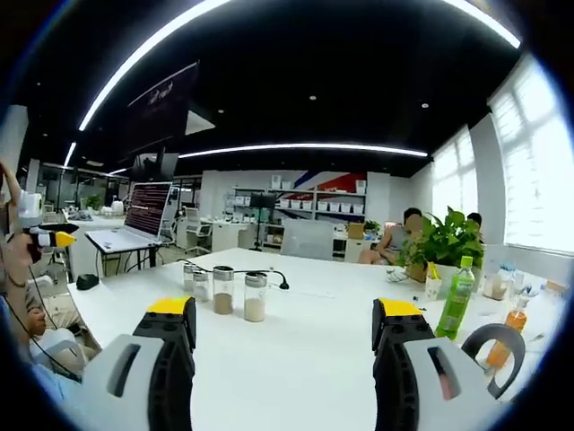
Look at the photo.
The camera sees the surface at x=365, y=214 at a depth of 4.93 meters.
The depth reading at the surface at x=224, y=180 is 5.75 meters.
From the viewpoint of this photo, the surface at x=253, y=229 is 4.59 meters away.
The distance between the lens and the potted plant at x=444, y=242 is 0.54 meters.
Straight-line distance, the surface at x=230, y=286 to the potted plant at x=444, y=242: 0.77 meters.
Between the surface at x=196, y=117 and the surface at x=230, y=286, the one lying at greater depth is the surface at x=196, y=117.
